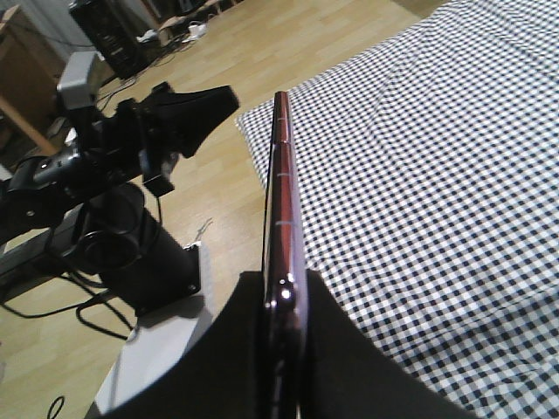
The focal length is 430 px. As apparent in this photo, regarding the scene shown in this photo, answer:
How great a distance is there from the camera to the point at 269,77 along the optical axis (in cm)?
254.3

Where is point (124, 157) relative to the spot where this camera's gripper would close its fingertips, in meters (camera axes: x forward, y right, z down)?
(0.291, -0.147, -0.065)

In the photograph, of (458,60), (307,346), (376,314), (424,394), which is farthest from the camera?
(458,60)

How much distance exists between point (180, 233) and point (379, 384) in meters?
1.87

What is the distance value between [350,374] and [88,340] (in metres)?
1.82

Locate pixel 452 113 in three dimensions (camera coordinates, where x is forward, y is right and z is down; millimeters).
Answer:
(985, 389, -184)

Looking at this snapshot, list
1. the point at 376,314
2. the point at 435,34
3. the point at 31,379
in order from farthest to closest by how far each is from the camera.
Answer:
1. the point at 31,379
2. the point at 435,34
3. the point at 376,314

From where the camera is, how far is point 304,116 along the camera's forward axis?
1.22 meters

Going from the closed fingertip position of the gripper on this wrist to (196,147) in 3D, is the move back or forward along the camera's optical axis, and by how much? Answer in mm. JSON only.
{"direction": "forward", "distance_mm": 311}

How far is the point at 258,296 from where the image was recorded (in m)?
0.10

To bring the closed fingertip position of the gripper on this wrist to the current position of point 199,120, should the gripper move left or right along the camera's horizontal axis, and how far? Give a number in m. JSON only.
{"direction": "left", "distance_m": 0.077}

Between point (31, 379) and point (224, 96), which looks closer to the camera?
point (224, 96)

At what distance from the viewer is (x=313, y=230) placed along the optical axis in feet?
2.94

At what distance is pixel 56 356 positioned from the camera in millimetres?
1650

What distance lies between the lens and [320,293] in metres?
0.10

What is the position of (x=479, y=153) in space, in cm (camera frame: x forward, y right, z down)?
(87.3, 40.0, -8.3)

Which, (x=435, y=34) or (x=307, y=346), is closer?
(x=307, y=346)

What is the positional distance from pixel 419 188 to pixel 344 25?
6.668 ft

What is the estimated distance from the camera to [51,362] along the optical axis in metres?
1.64

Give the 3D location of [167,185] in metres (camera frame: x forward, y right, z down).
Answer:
(0.380, -0.099, -0.008)

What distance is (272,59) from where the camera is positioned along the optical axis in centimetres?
268.0

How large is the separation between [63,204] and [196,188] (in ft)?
5.36

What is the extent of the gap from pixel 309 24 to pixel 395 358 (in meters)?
2.55

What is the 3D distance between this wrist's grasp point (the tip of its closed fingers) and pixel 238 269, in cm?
151.7

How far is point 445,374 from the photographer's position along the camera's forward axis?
0.61 metres

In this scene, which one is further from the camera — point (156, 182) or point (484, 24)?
point (484, 24)

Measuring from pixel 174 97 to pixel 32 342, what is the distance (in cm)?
173.8
